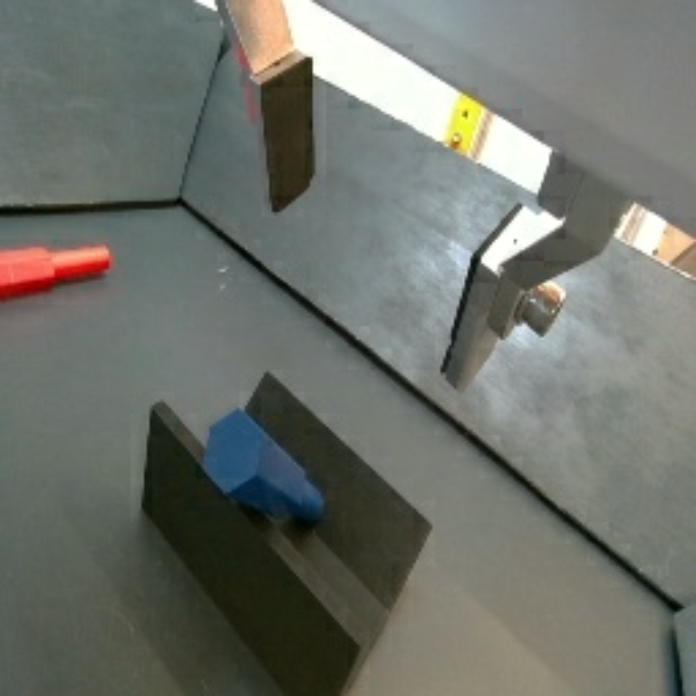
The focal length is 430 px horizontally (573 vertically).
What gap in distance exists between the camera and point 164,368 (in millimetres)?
295

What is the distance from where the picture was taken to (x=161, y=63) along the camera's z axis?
0.50 metres

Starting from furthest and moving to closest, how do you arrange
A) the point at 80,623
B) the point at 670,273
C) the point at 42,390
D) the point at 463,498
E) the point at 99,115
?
1. the point at 99,115
2. the point at 670,273
3. the point at 463,498
4. the point at 42,390
5. the point at 80,623

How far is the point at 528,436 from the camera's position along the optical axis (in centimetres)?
35.0

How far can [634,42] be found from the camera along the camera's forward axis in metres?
0.05

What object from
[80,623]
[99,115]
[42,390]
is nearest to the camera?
[80,623]

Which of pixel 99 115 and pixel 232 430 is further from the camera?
pixel 99 115

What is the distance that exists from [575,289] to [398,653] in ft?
0.97

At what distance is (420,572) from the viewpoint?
0.810ft

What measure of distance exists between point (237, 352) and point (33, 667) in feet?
0.67

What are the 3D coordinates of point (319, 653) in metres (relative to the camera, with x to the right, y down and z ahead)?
(-0.008, 0.086, 0.161)

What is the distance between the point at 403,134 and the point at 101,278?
32.5 cm

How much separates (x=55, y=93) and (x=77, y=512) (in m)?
0.34

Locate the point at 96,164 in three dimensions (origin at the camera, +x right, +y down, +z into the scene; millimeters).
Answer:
(-244, -140, 423)

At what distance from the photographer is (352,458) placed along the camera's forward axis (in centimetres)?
23.8

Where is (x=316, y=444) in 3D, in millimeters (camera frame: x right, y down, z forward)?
(-13, 40, 245)

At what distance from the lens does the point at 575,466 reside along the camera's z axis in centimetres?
33.6

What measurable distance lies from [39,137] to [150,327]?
195mm

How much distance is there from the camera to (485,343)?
0.369 ft

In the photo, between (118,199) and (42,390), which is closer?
(42,390)

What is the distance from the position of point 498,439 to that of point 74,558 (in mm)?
301

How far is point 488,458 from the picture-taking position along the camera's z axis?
35.7 cm

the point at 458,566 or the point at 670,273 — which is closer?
the point at 458,566
